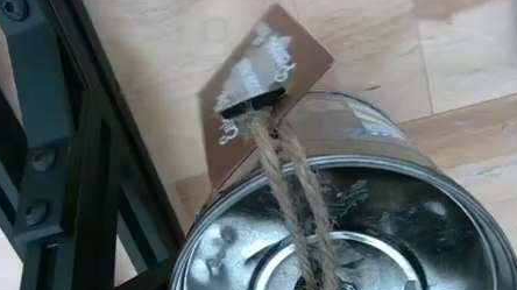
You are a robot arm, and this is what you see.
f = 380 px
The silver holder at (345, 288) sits 3.1 centimeters from the gripper's fingertips.
